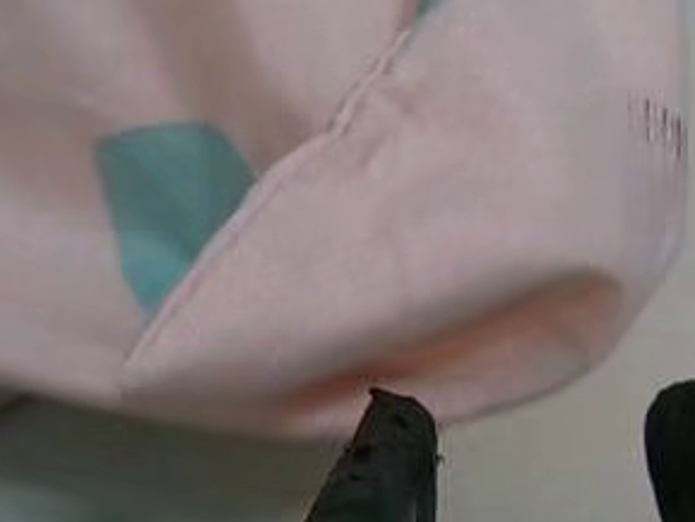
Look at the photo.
Q1. In this image, is the spot at pixel (140, 34) over 400mm away from the camera? (yes/no)
A1. No.

Q2. between the spot at pixel (164, 220) and the spot at pixel (520, 212) which is further from camera
A2. The spot at pixel (164, 220).

Q3. Depth of the spot at pixel (345, 128) from the viewer?
A3. 138mm.

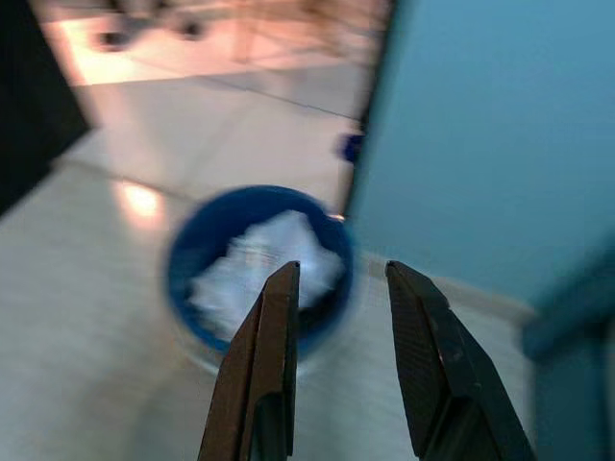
Q4. In this image, is the spot at pixel (501, 407) over 100mm away from the camera? (yes/no)
A4. No.

Q5. between the spot at pixel (437, 374) and the spot at pixel (117, 264) which is further from camera
A5. The spot at pixel (117, 264).

Q6. Depth of the spot at pixel (149, 413) from the viewer?
A6. 763mm.

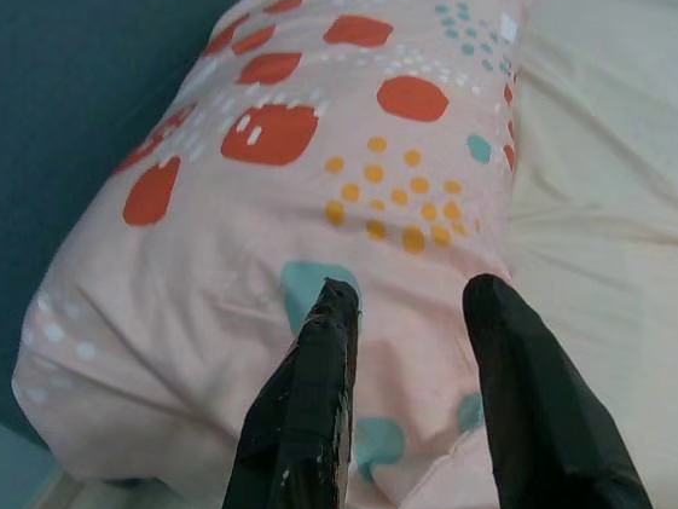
Q7. In this image, is the spot at pixel (259, 307) over 400mm away from the camera? (yes/no)
A7. No.

Q8. between the spot at pixel (527, 93) and the spot at pixel (428, 154) which is further from camera
A8. The spot at pixel (527, 93).

Q9. Depth of the spot at pixel (155, 399) from the viewer?
A9. 349mm.

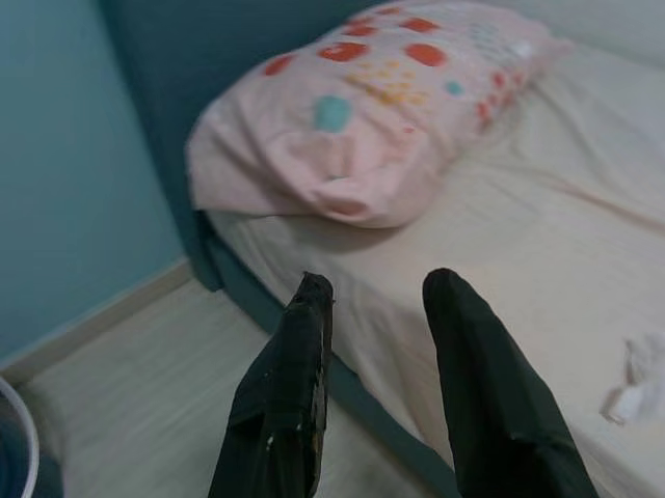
Q10. In this image, is the spot at pixel (515, 90) over 510mm away from the camera? (yes/no)
A10. Yes.

Q11. between the spot at pixel (404, 143) and the spot at pixel (495, 58) which is further from camera
A11. The spot at pixel (495, 58).

Q12. Depth of the spot at pixel (348, 470) from the viewer?
A12. 813mm.

